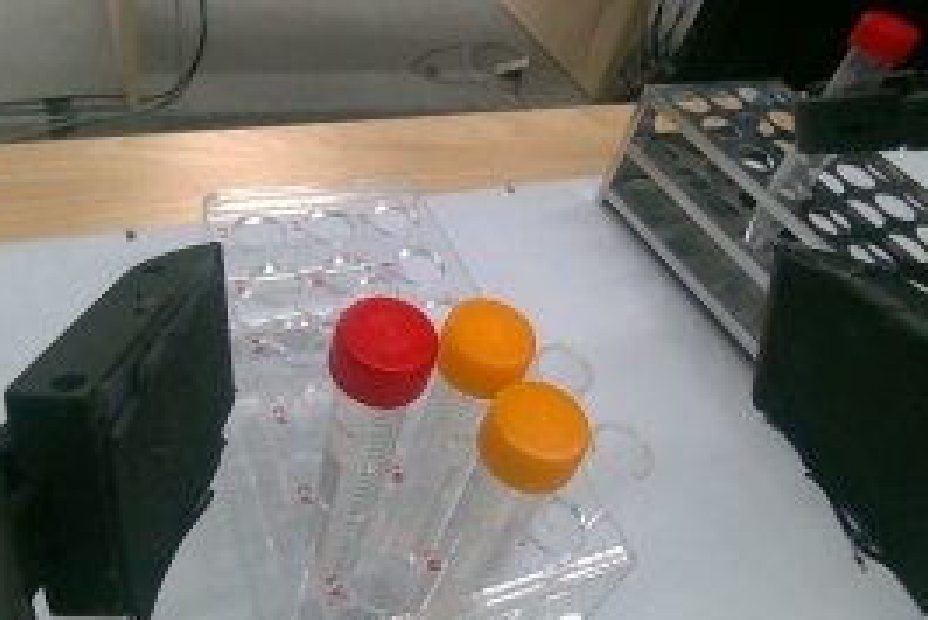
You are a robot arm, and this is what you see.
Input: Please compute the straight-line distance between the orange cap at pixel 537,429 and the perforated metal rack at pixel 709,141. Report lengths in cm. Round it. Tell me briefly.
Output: roughly 25 centimeters
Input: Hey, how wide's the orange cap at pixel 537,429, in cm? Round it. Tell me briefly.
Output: Just about 2 centimeters.
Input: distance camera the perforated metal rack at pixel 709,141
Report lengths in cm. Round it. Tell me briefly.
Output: 35 centimeters, roughly.
